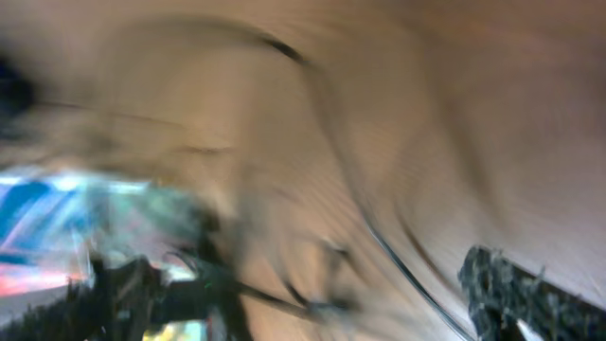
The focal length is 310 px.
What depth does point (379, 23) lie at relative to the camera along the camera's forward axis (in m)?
0.272

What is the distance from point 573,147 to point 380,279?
145 millimetres

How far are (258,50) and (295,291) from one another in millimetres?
401

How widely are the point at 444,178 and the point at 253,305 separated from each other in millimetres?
316

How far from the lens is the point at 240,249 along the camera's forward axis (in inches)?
18.59

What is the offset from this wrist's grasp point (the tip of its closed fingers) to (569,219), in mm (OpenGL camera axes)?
(123, 12, -44)

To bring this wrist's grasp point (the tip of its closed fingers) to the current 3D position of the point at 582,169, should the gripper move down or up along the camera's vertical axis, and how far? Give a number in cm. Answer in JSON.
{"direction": "up", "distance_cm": 3.5}

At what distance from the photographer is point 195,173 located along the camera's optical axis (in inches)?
32.77

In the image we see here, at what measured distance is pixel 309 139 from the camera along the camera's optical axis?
1.133 ft

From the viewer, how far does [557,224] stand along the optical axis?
142 millimetres

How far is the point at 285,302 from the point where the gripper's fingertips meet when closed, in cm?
27.1

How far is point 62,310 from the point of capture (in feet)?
0.206

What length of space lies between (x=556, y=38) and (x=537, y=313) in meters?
0.155

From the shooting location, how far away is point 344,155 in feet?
0.946

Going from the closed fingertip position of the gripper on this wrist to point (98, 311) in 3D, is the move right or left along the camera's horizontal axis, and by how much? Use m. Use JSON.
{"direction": "left", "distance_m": 0.045}

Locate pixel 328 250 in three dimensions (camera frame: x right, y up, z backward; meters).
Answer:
(0.026, -0.076, -0.288)

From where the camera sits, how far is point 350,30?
30.7 centimetres

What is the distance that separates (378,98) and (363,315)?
0.576 feet

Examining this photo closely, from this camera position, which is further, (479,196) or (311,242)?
(311,242)

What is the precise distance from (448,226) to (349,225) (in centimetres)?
9.3

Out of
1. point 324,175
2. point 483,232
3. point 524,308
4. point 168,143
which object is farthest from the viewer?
point 168,143

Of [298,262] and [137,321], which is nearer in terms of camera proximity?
[137,321]

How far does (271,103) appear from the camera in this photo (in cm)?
45.4

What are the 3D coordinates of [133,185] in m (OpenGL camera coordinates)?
(-0.502, -0.048, -0.918)

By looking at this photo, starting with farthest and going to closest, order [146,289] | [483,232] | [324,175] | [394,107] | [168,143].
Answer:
[168,143], [324,175], [394,107], [483,232], [146,289]

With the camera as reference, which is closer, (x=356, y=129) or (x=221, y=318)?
(x=356, y=129)

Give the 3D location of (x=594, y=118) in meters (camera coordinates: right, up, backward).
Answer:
(0.132, 0.023, -0.137)
